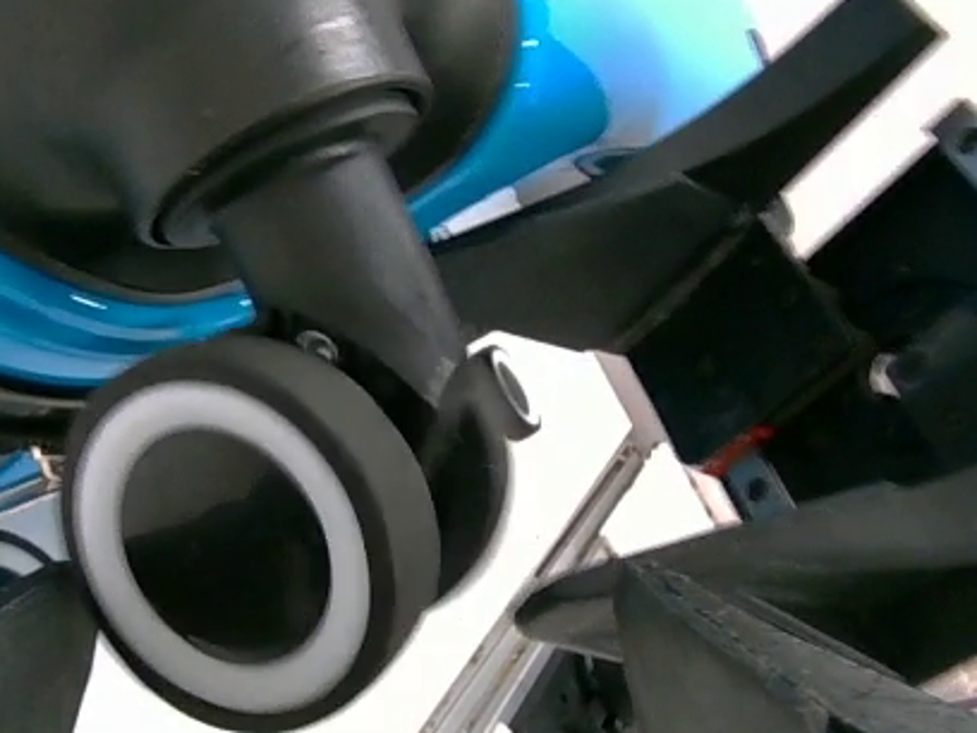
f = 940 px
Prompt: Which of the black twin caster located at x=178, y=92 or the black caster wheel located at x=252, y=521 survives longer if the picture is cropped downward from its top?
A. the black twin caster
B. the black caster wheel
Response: B

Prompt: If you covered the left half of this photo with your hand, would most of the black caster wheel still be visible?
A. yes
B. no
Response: B

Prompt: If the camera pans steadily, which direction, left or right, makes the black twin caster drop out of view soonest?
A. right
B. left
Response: A

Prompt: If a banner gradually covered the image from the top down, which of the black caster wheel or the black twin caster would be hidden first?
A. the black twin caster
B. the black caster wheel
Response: A

